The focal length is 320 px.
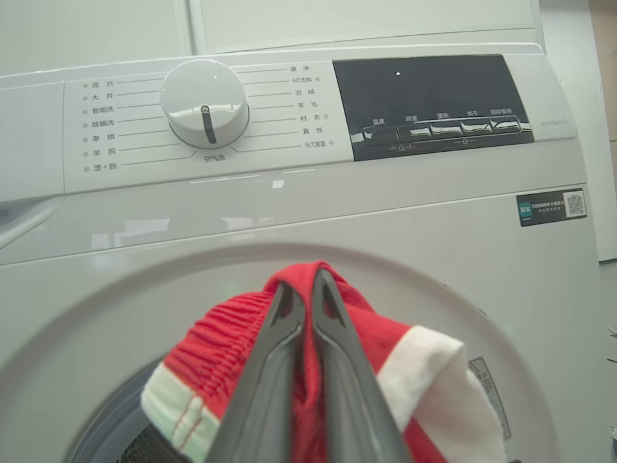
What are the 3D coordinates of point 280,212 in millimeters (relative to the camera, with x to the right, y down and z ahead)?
(-19, -12, 211)

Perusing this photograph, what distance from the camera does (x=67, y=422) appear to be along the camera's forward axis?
198mm

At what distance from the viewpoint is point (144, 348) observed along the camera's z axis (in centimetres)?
20.6

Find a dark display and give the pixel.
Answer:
(429, 90)

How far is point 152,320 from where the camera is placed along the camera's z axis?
20.7cm

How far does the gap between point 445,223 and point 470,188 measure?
0.106ft

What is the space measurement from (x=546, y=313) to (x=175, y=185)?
10.94 inches

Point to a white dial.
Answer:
(204, 103)

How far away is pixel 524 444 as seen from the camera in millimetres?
230

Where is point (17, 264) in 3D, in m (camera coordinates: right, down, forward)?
(-0.184, 0.021, 0.192)

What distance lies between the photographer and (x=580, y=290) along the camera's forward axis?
22.5 centimetres

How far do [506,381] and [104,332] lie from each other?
29.4cm

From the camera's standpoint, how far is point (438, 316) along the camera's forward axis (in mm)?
222

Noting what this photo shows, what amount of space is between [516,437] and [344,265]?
0.197m

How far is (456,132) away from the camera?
0.233 m

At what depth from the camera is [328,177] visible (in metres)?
0.217
